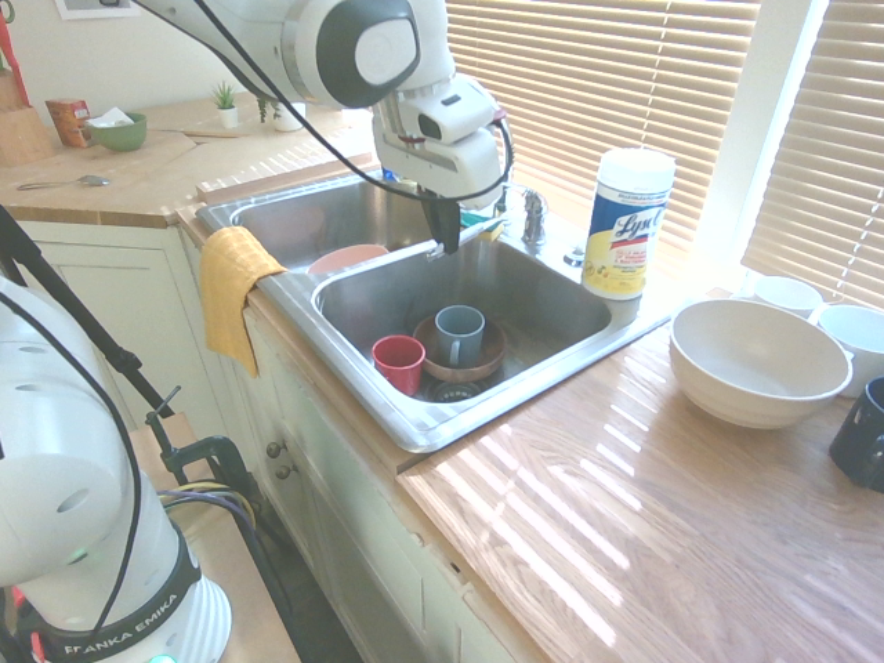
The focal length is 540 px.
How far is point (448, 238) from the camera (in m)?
0.68
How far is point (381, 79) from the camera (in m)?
0.46
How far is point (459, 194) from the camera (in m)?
0.59
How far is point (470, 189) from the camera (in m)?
0.56
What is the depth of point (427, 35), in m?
0.50
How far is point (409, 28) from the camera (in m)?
0.46
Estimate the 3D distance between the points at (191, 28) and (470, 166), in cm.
26.7
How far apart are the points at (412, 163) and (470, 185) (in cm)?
11.1
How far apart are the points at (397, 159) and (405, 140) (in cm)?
6.9
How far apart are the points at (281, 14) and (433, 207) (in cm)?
26.8
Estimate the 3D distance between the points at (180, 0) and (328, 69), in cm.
12.5
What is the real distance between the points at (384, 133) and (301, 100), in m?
0.16
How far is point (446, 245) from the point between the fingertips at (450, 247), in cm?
1.9
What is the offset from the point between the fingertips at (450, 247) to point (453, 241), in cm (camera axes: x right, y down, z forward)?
0.3, -0.6, -1.9
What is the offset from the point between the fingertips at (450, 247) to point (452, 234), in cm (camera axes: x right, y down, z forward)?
0.1, -1.3, -2.9
